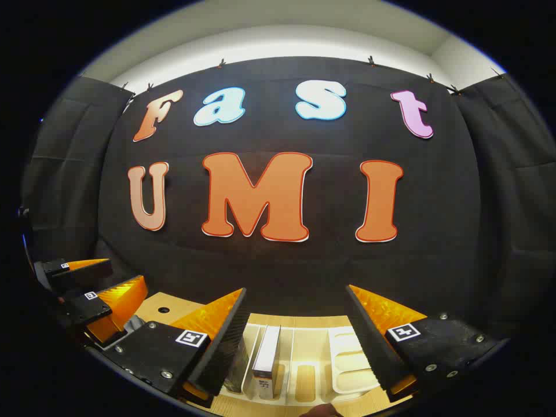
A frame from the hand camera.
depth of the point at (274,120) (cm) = 54.6
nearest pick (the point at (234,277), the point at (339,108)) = point at (339,108)
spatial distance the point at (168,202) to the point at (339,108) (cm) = 71.5
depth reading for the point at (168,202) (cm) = 60.7
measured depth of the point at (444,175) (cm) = 49.0
